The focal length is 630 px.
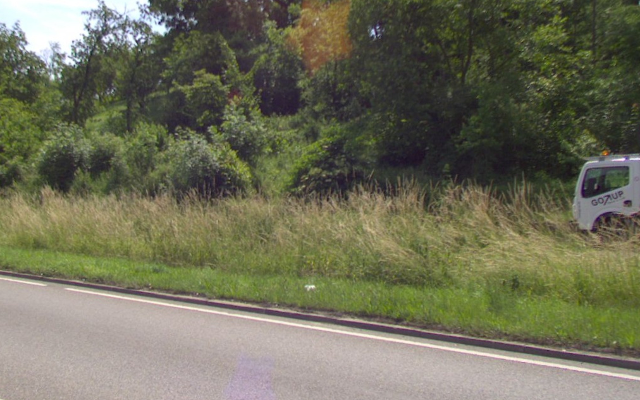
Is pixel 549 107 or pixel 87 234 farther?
pixel 549 107

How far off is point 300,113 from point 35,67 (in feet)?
90.4

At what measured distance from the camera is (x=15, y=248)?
1450cm

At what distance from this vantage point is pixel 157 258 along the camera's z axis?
12.2 metres

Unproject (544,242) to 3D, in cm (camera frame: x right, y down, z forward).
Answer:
(330, 61, 1018)

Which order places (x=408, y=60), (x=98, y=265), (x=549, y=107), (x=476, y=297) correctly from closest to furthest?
(x=476, y=297), (x=98, y=265), (x=408, y=60), (x=549, y=107)

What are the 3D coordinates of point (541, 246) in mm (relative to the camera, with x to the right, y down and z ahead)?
(3137, 646, 9837)

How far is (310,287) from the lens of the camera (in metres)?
8.65

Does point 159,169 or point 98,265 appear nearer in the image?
point 98,265

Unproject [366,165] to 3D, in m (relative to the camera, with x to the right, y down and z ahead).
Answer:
(1.64, -1.27, 23.94)

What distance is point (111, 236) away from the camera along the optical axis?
12929 millimetres

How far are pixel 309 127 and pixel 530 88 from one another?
34.3ft

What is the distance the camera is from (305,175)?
23745 millimetres

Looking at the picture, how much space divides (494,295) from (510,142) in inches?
849

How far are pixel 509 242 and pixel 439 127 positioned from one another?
18.2 m

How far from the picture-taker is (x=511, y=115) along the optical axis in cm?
2654

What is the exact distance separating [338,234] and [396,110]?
1491cm

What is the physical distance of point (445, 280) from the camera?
901 cm

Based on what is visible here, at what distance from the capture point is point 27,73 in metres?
52.5

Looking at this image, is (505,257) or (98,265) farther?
(98,265)

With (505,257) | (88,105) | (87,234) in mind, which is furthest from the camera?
(88,105)

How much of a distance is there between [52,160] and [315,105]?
17469 mm

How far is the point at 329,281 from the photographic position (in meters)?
9.46
